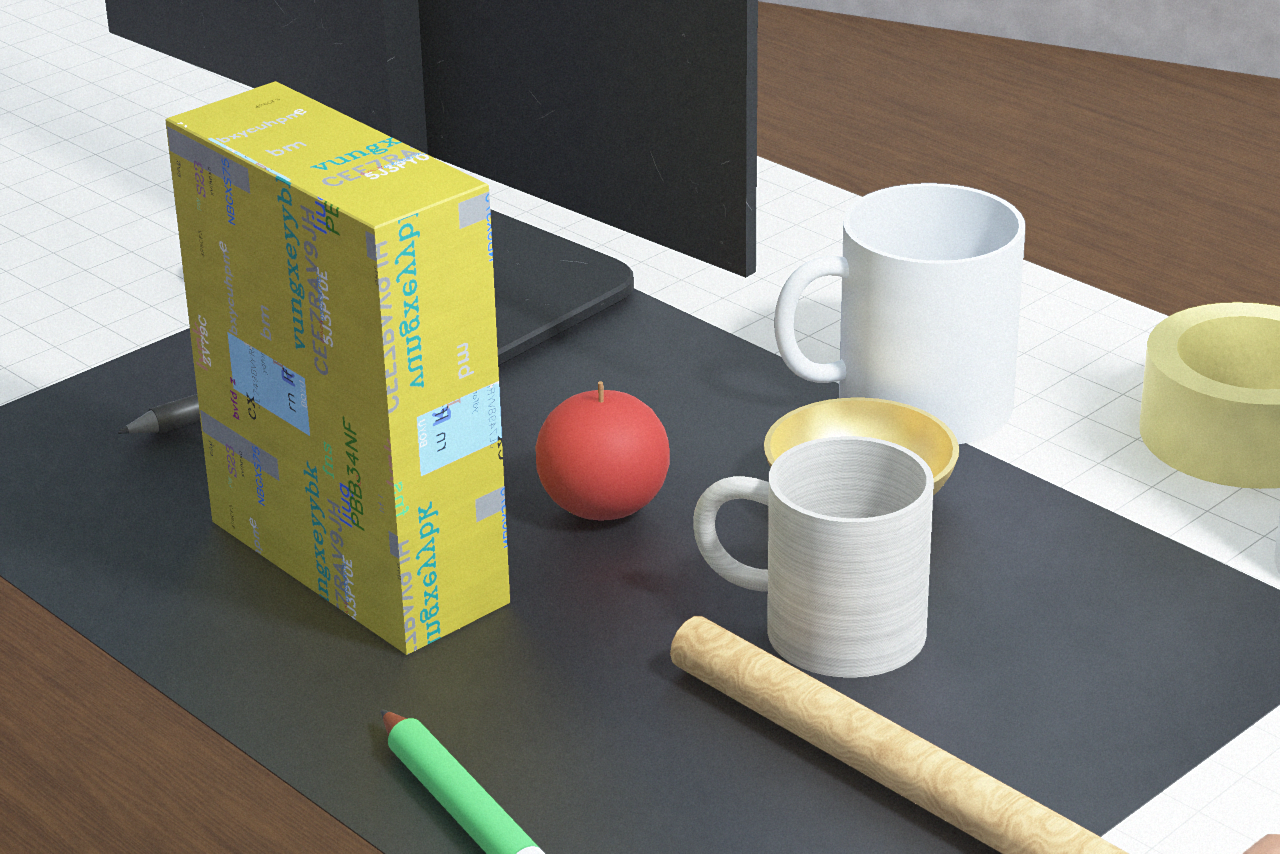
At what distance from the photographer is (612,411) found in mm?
1258

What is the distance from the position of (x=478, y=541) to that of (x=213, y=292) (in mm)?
167

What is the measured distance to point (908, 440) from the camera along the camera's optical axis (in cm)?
131.6

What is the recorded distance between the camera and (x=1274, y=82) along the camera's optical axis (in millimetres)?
3531

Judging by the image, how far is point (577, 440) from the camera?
4.102 ft

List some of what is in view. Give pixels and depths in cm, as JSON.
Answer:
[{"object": "monitor", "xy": [524, 116], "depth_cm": 137.7}, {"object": "box", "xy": [345, 358], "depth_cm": 113.5}]

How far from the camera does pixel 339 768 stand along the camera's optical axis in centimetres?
111.9

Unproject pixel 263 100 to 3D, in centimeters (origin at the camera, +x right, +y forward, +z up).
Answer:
(-17.1, 119.4, 14.8)

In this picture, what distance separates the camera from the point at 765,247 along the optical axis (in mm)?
1538

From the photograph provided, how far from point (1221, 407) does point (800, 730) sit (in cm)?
30.6

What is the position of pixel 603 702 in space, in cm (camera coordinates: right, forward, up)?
(-1.6, 115.6, -12.1)

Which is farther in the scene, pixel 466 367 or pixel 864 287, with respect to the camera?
pixel 864 287

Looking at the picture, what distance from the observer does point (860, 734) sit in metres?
1.096

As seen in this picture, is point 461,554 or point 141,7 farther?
point 141,7

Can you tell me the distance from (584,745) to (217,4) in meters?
0.587

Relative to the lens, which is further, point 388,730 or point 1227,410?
point 1227,410

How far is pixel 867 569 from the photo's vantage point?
44.91 inches

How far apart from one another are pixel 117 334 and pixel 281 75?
0.178 m
